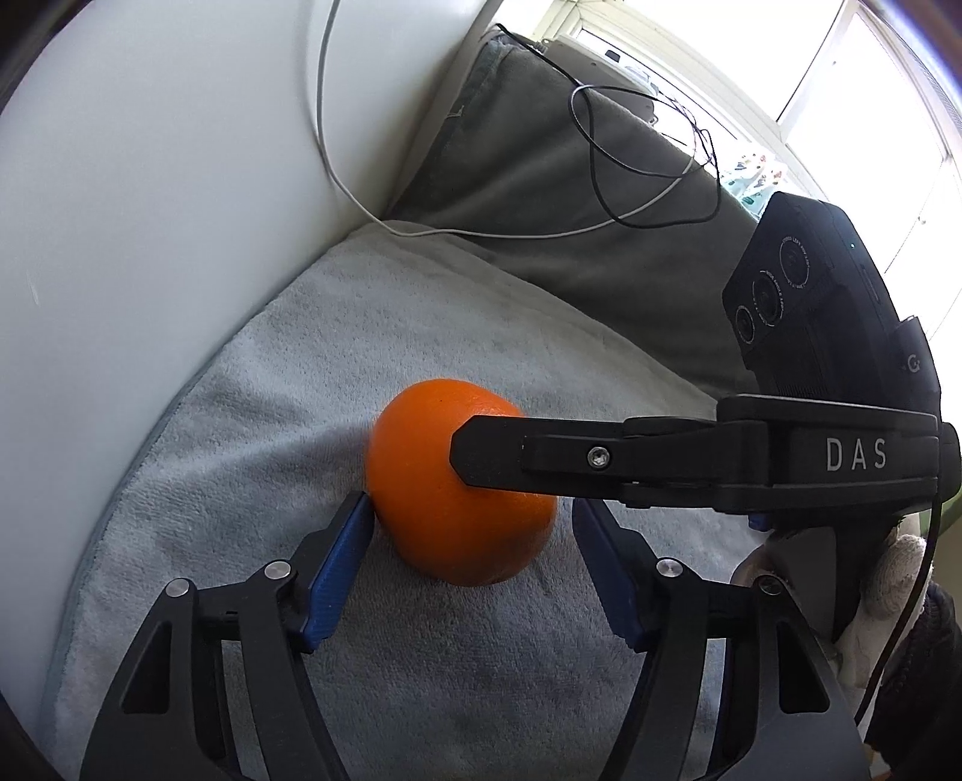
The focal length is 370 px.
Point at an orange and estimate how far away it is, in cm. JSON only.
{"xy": [462, 535], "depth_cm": 10.1}
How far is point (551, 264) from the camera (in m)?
0.359
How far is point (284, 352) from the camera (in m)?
0.166
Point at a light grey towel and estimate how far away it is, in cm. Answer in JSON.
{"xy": [512, 679], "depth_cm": 11.1}
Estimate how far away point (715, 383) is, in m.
0.418
